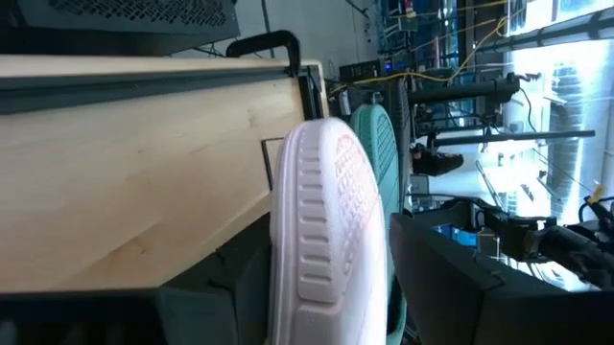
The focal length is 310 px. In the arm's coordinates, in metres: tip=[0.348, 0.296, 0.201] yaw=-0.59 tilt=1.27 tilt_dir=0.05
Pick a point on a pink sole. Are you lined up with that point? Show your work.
Pink sole: pixel (326, 230)
Going straight down, the gripper lands at: (3, 240)
Offset right in the picture ≈ -0.026 m, ignoring height (the point only appears right of the landing spot because of the viewpoint)
Offset up in the picture ≈ -0.003 m
Picture right, in the arm's axes = (cos(yaw), sin(yaw)) = (cos(-0.59), sin(-0.59)) = (0.831, -0.556)
Picture up, in the arm's axes = (-sin(yaw), cos(yaw)) = (0.556, 0.831)
Move = offset right × picture right + offset up × picture up = -0.026 × (0.831, -0.556) + (-0.003) × (0.556, 0.831) = (-0.023, 0.012) m
Target = tip + move = (0.348, 0.296) + (-0.023, 0.012) = (0.325, 0.308) m
Length of the move = √((-0.023)² + 0.012²) = 0.026 m
Lined up (within 0.02 m)? 0.026 ≥ 0.02, so no
